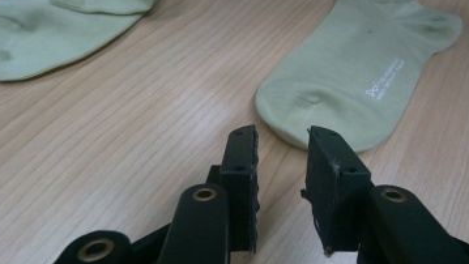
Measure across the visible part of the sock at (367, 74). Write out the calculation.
Physical size ≈ 7.8 cm
Endpoints: (310, 35), (406, 102)
Apparent size = √((406 - 310)² + (102 - 35)²) = 117 px
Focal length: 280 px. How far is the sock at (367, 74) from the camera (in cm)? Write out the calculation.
Distance from the camera = focal length × physical size / apparent size = 280 × 7.8 / 117 = 18.7 cm
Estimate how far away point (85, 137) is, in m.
0.136
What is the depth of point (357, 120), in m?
0.162
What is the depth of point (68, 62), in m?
0.156
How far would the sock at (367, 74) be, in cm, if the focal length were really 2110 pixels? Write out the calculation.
Distance from the camera = focal length × physical size / apparent size = 2110 × 7.8 / 117 = 140.7 cm
